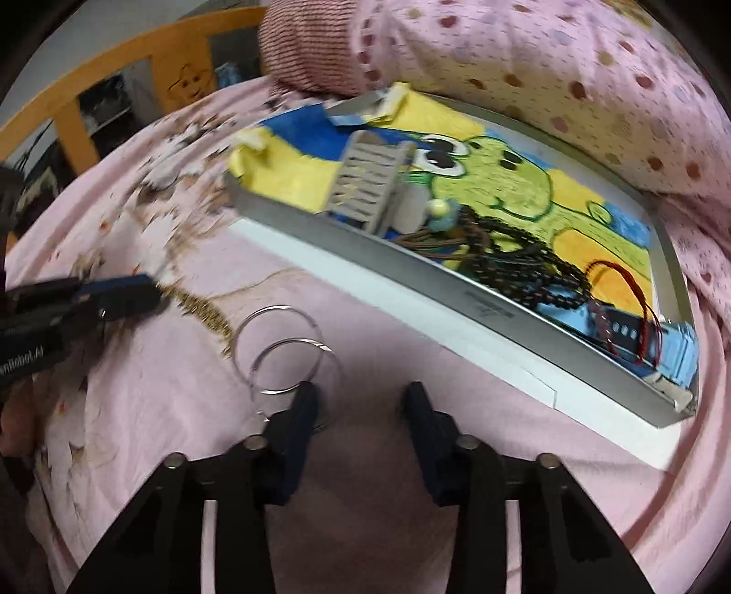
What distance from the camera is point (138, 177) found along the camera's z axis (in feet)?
0.648

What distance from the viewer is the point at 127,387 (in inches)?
4.18

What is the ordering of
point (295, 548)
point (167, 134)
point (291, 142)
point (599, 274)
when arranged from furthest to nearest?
point (167, 134) → point (291, 142) → point (599, 274) → point (295, 548)

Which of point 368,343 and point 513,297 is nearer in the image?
point 513,297

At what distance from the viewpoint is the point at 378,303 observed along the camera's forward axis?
0.460 ft

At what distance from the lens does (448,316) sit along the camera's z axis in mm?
135

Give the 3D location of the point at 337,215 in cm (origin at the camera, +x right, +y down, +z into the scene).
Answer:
(-1.1, -5.0, 13.1)

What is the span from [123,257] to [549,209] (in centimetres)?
33.9

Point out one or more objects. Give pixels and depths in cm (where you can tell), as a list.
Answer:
- blue strap [675, 347]
- chain [202, 310]
- grey rack [365, 177]: 12.0 cm
- red cord [638, 291]

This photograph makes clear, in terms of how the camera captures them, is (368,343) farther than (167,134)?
No

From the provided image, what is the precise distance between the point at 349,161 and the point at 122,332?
0.522 ft

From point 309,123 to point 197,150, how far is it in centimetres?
14.4

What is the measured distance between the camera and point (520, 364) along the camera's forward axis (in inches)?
4.76

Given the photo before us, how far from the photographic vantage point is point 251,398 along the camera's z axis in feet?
0.371

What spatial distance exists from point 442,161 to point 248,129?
16.3 centimetres

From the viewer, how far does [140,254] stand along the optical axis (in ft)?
0.536

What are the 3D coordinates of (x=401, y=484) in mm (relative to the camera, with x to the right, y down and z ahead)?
(16, 66, 97)

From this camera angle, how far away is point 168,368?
11.5 cm
